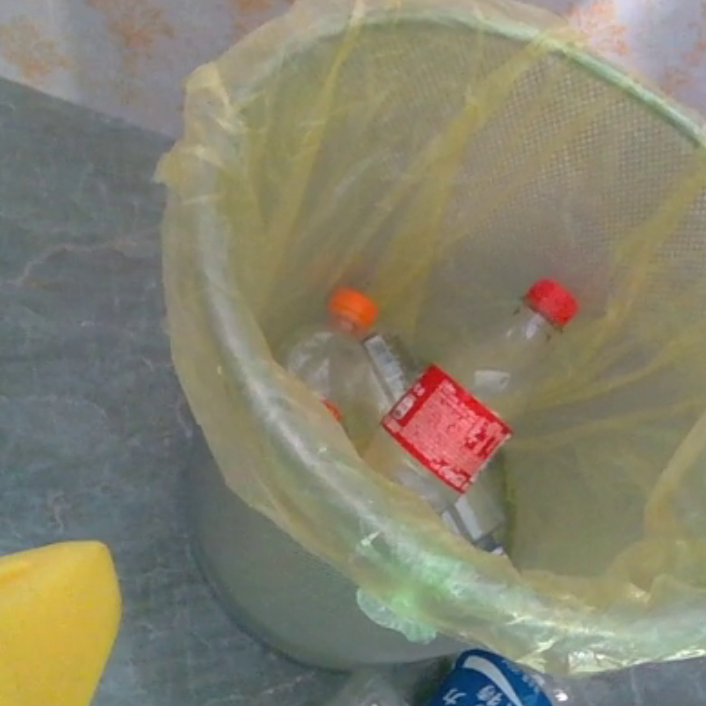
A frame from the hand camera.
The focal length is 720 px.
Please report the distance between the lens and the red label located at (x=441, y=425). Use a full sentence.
The red label located at (x=441, y=425) appears at a camera distance of 38.1 centimeters.
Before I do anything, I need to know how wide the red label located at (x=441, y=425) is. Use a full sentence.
Edge to edge, the red label located at (x=441, y=425) spans 5.6 centimeters.
